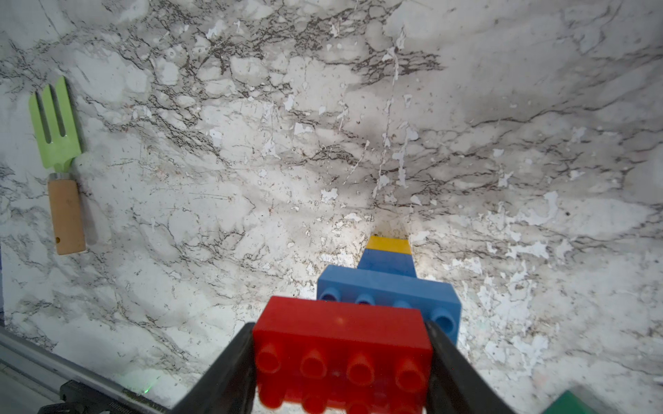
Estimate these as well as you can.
Guess how far pixel [166, 351] is from the lens. I need it in millimetres.
=> 273
How far into the scene is pixel [348, 134], counting from the camera in millimetres?
=> 197
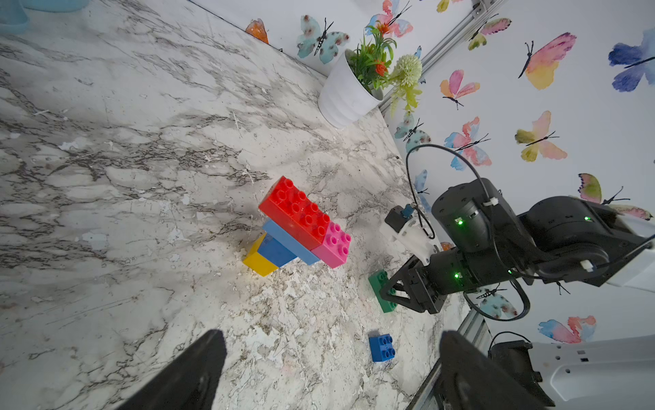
Guess how far pixel [144, 24] is from the lens. I need it in millimetres.
=> 324
How far into the scene is pixel [243, 71], counting from the camera in millimetres?
=> 425
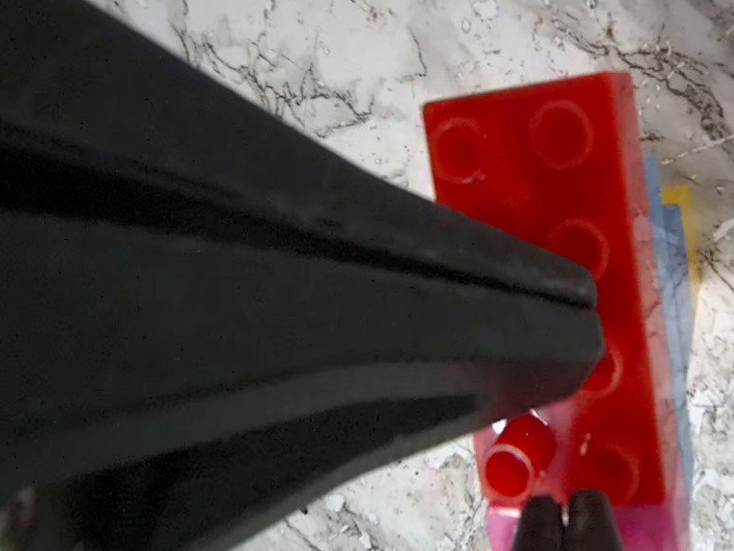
Guess how far pixel [262, 10] is from the lens. I need it in millimetres.
=> 256
How far into the scene is pixel [363, 124], counting from the camera in millimetres?
=> 244
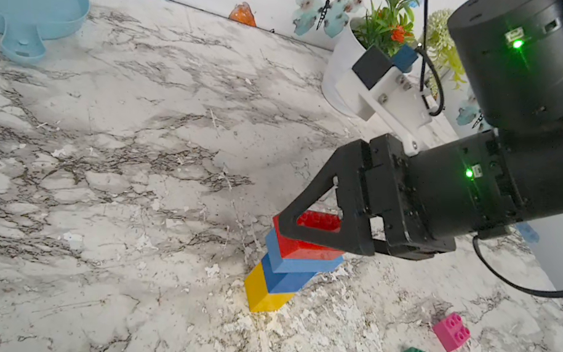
Guess how far pixel [287, 97] is from the lens. I need it in millimetres.
=> 644
How far into the scene is pixel [105, 242], counting from the camera in millimetres?
=> 375
